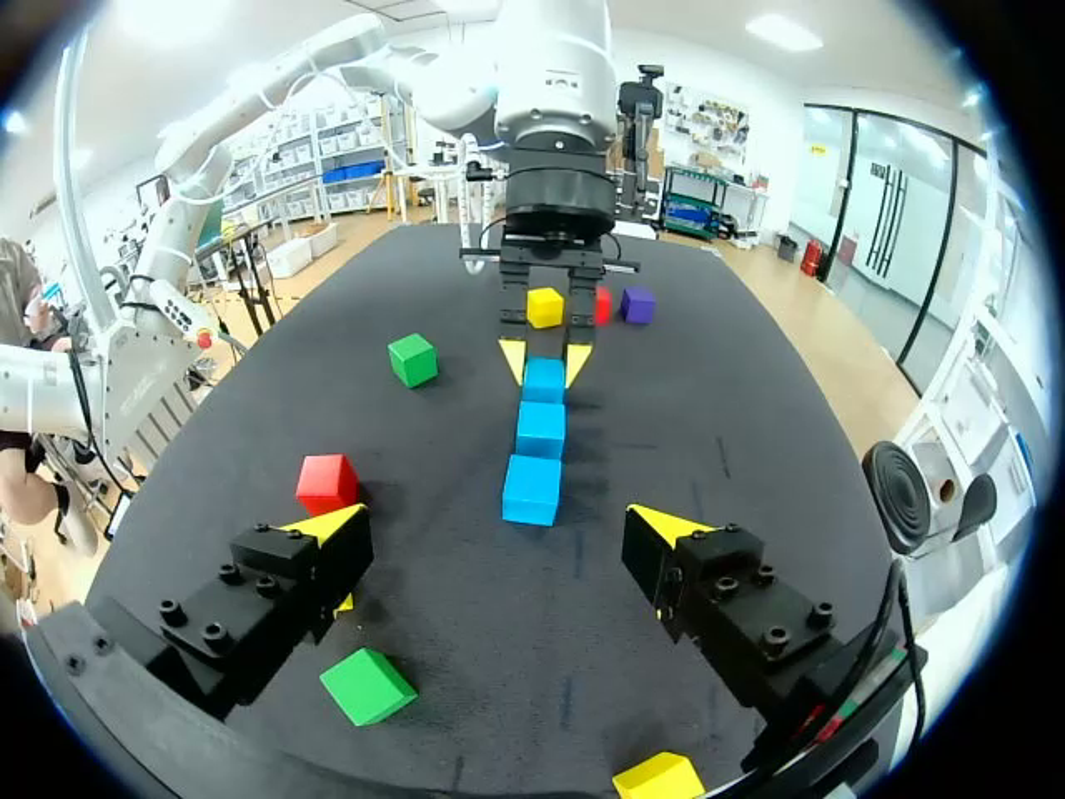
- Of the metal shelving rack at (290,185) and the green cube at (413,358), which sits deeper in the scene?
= metal shelving rack
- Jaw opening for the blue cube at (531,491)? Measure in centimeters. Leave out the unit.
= 3.0
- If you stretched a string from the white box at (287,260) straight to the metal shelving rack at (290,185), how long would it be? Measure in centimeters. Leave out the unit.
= 96.9
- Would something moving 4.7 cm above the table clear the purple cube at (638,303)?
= Yep.
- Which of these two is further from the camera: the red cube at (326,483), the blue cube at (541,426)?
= blue cube
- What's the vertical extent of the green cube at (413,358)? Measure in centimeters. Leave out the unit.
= 2.8
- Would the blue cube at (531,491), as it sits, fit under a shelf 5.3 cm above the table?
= Yep.
